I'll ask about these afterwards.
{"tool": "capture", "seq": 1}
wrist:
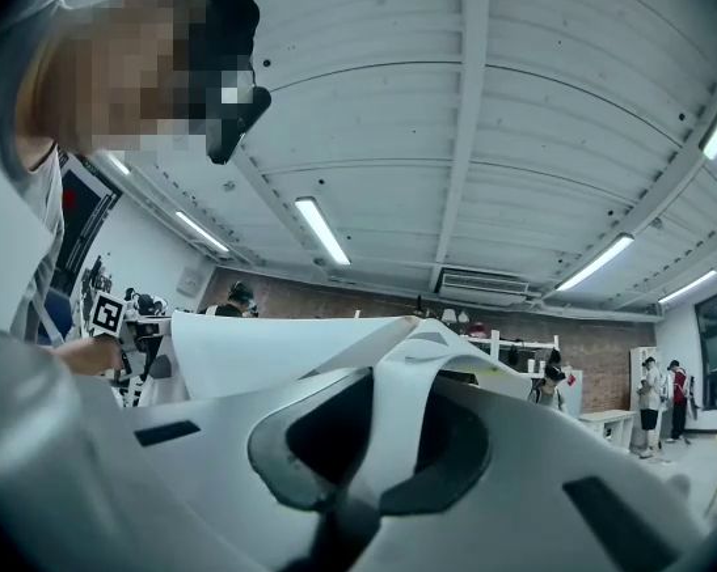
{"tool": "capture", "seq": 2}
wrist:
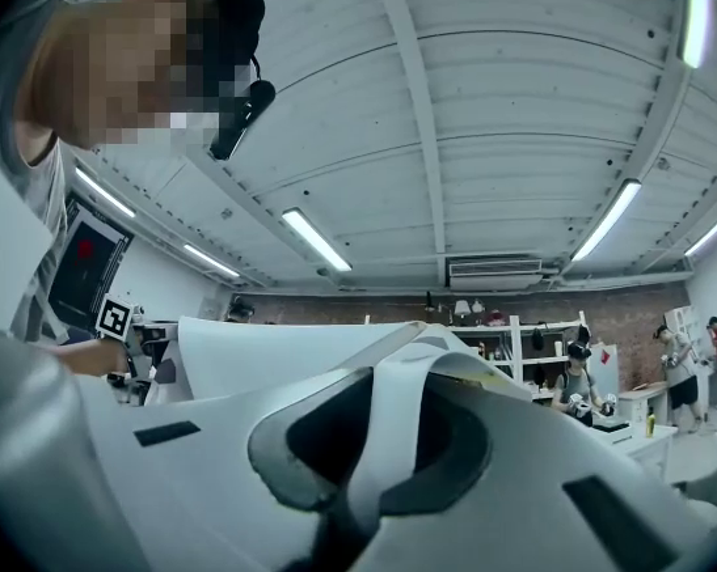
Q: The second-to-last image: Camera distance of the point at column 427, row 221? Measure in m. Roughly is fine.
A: 2.0 m
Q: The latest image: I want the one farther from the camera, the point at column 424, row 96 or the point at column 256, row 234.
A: the point at column 256, row 234
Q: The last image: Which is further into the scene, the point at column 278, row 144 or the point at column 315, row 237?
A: the point at column 315, row 237
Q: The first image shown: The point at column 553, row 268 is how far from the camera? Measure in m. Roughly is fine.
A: 2.1 m
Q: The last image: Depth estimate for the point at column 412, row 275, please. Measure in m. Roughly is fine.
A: 3.4 m
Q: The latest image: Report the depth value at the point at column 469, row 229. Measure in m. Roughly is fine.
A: 2.1 m
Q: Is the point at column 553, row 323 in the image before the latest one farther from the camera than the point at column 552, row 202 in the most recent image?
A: yes
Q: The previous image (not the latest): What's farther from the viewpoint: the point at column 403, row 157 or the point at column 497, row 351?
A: the point at column 497, row 351
